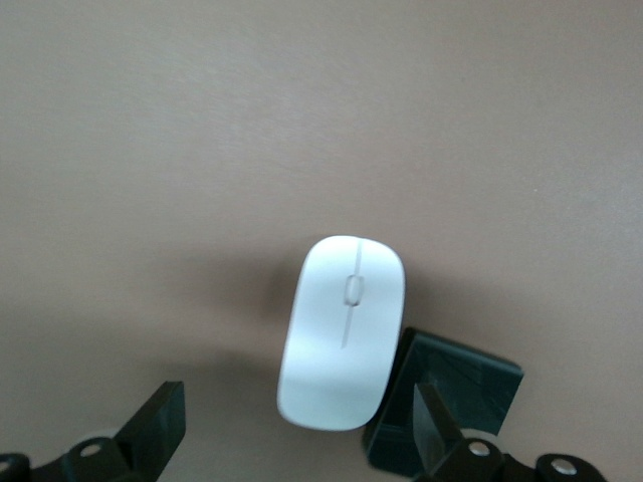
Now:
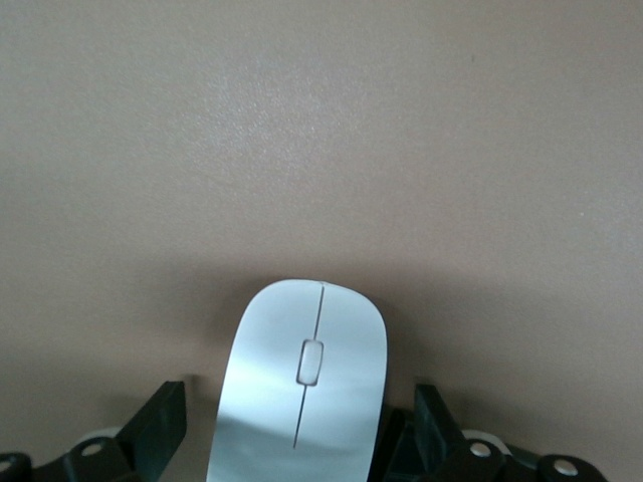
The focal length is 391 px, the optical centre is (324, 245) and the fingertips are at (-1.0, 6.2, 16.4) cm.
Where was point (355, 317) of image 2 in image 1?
[384, 262]
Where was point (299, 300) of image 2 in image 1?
[344, 248]
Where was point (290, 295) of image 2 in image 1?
[337, 245]
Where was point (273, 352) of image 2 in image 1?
[327, 285]
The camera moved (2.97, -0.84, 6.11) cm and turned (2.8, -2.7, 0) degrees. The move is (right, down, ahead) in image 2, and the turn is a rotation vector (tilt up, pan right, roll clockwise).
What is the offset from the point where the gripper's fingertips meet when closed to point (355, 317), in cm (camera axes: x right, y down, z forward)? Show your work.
Same point in image 1: (384, 262)
Lens distortion: small
With the camera's turn undone = (384, 262) rotated by (-2.8, 2.7, 0) degrees = (403, 281)
Disparity in x = 403 - 355 = 48 px
Pixels from centre = 403 - 324 = 79 px
Depth = (focal length * move right - pixels from centre * move ahead) / disparity = (391 * 2.97 - 79 * 6.11) / 48 = (1161.27 - 482.69) / 48 = 678.58 / 48 = 14.1 cm
Right of the camera = (x - centre x) * depth / focal length = (355 - 324) * 14.1 / 391 = 1.1 cm
Down from the camera = (y - centre y) * depth / focal length = (317 - 245) * 14.1 / 391 = 2.6 cm
From the fingertips = (right, down, depth) - fingertips = (1.1, 2.6, 14.1) - (-1.0, 6.2, 16.4) = (2.1, -3.6, -2.3) cm
Would the fingertips close on that exact spot? no
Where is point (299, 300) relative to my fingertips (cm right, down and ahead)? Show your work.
Same point in image 1: (344, 248)
Lens distortion: small
With the camera's turn undone = (344, 248) rotated by (-2.8, 2.7, 0) degrees = (363, 267)
Disparity in x = 363 - 299 = 64 px
Pixels from centre = 363 - 324 = 39 px
Depth = (focal length * move right - pixels from centre * move ahead) / disparity = (391 * 2.97 - 39 * 6.11) / 64 = (1161.27 - 238.29) / 64 = 922.98 / 64 = 14.4 cm
Right of the camera = (x - centre x) * depth / focal length = (299 - 324) * 14.4 / 391 = -0.9 cm
Down from the camera = (y - centre y) * depth / focal length = (300 - 245) * 14.4 / 391 = 2.0 cm
From the fingertips = (right, down, depth) - fingertips = (-0.9, 2.0, 14.4) - (-1.0, 6.2, 16.4) = (0.1, -4.2, -2.0) cm
Would the fingertips close on that exact spot? no
